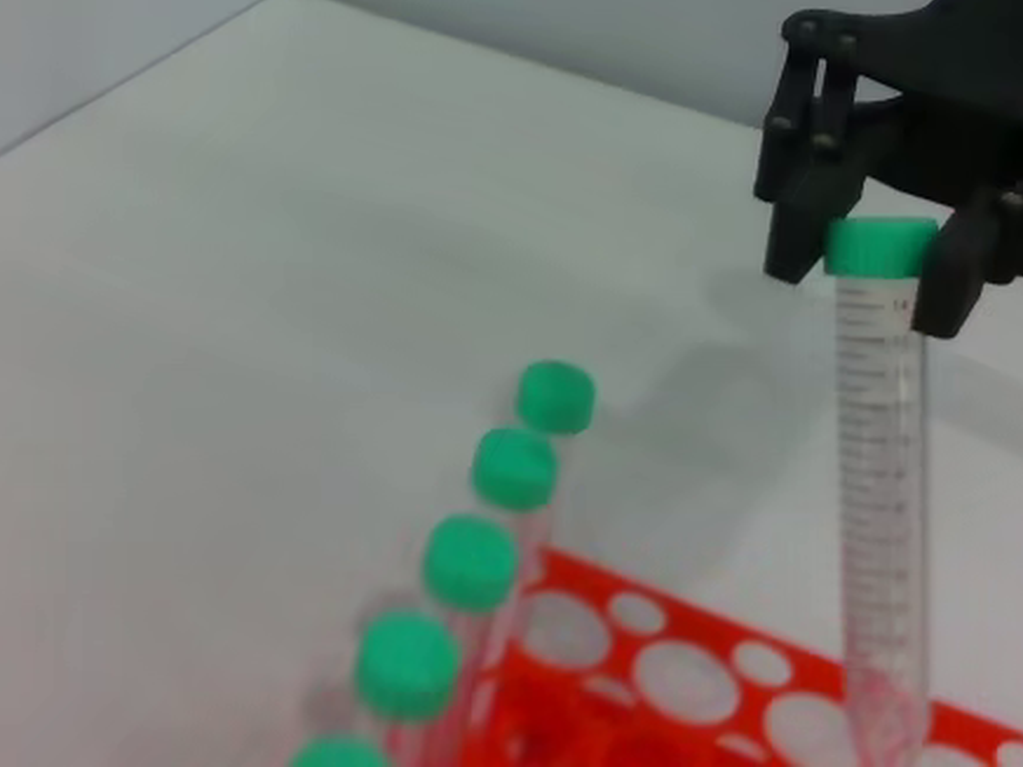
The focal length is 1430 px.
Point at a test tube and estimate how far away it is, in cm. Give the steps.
Location: (407, 672)
Edge pixels: (356, 671), (450, 703)
Size in pixels = sqrt((450 - 356)**2 + (703 - 671)**2) = 99 px
True size ~ 2.0 cm
Depth = focal length * true size / size in pixels = 1430 * 2.0 / 99 = 28.9 cm
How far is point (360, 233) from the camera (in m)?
0.657
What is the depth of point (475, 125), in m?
0.783
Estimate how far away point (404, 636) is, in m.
0.284
